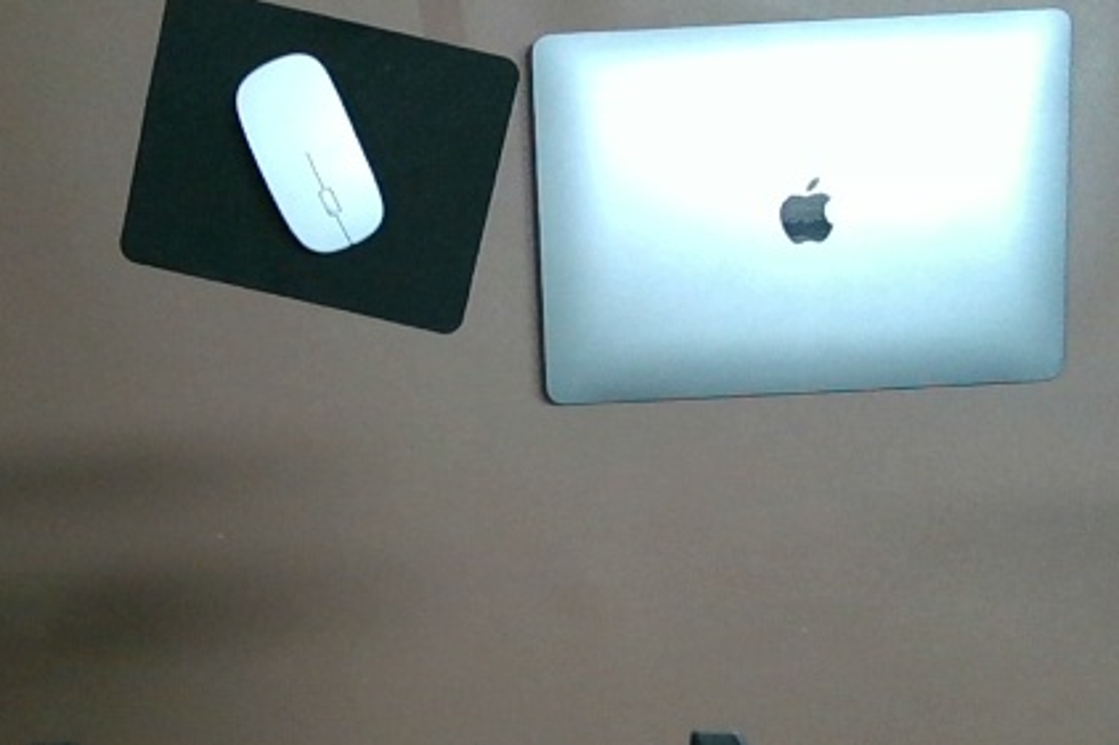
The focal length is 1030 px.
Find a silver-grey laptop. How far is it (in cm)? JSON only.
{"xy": [823, 202], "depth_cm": 58.7}
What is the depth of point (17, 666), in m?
0.641
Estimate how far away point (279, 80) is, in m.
0.578
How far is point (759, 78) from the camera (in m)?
0.580
